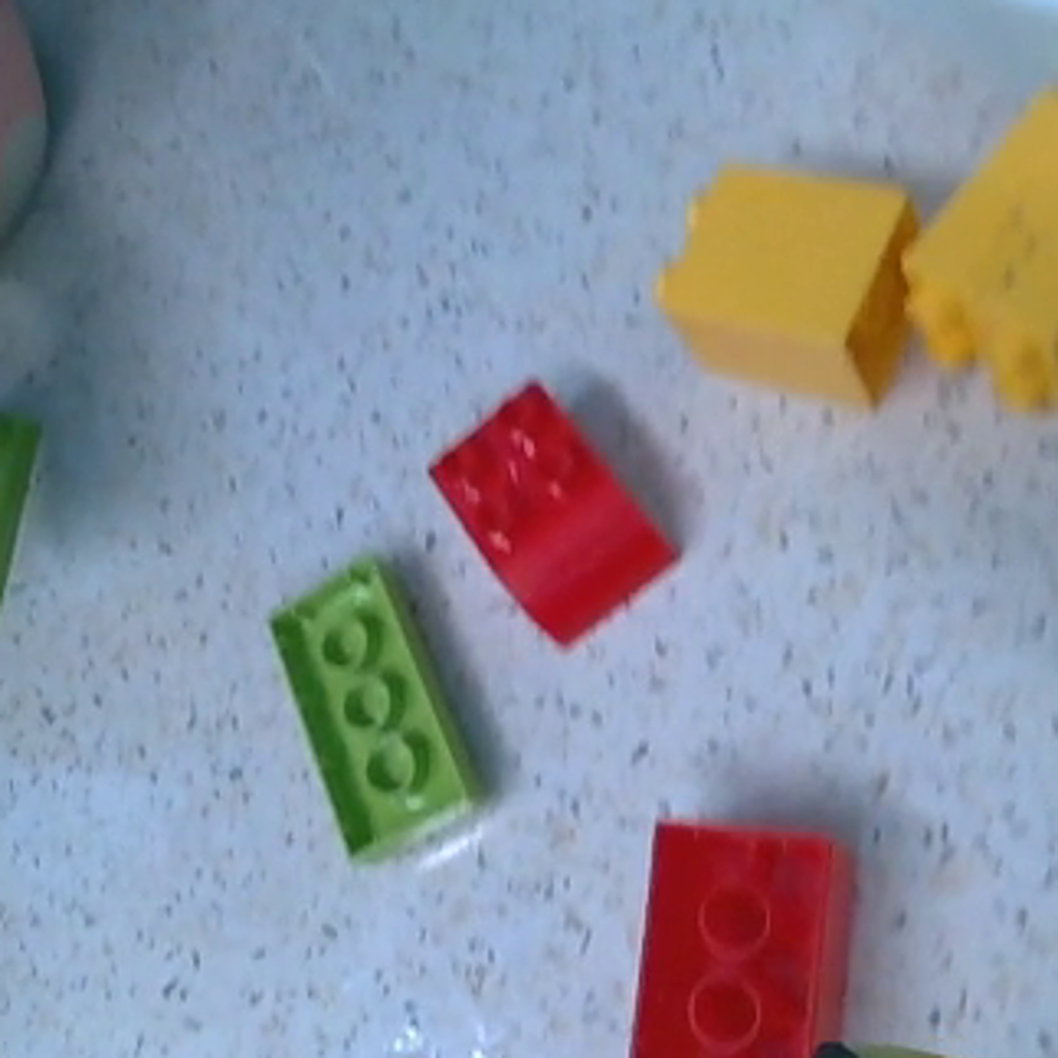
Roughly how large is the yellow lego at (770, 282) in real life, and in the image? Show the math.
Actual span ≈ 4.4 cm
Endpoints: (665, 269), (902, 299)
Apparent span = √((902 - 665)² + (299 - 269)²) = 239 px
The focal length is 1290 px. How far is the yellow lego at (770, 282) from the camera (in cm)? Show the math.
Distance = focal length × actual span / apparent span = 1290 × 4.4 / 239 = 23.7 cm
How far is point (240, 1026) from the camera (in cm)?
29.6
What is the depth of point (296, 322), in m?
0.341
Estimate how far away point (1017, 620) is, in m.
0.232
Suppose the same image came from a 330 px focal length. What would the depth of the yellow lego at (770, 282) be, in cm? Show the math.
Distance = focal length × actual span / apparent span = 330 × 4.4 / 239 = 6.1 cm
